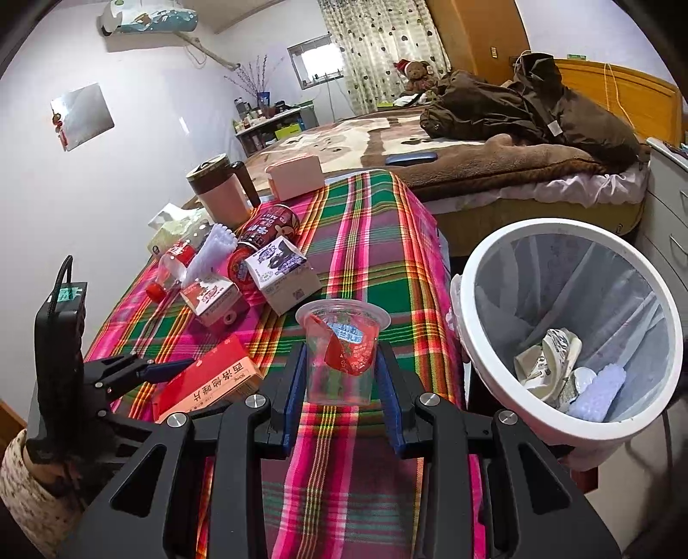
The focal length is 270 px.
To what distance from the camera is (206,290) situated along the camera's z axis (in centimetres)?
25.4

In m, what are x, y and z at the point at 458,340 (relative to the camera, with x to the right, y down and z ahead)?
(0.095, 0.043, 0.188)

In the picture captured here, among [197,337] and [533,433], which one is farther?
[197,337]

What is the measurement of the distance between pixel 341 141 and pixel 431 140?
0.438 metres

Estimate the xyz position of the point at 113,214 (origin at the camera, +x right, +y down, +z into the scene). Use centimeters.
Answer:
(-124.3, -39.7, 104.4)

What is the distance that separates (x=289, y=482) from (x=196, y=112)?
2.434 meters

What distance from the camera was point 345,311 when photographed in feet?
0.372

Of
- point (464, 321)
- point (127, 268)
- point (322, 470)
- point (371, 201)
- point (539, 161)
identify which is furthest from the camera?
point (127, 268)

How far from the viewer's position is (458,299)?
0.192 m

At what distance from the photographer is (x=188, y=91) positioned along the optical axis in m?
1.489

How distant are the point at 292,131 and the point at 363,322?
8.224 ft

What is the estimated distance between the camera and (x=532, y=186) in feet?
1.536

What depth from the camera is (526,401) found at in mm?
113

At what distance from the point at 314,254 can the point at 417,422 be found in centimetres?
24.5

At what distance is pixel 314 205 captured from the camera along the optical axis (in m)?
0.415

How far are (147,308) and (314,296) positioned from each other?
0.997ft

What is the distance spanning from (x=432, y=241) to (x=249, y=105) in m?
2.764

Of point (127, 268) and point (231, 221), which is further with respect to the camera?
point (127, 268)

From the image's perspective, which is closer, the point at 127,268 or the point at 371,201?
the point at 371,201

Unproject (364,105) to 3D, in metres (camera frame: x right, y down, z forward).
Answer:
(0.265, -1.745, 2.126)

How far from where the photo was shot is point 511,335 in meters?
0.281

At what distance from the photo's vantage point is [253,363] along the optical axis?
0.616 feet

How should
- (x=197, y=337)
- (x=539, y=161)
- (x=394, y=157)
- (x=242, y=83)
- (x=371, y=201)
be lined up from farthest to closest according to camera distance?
(x=242, y=83)
(x=394, y=157)
(x=539, y=161)
(x=371, y=201)
(x=197, y=337)
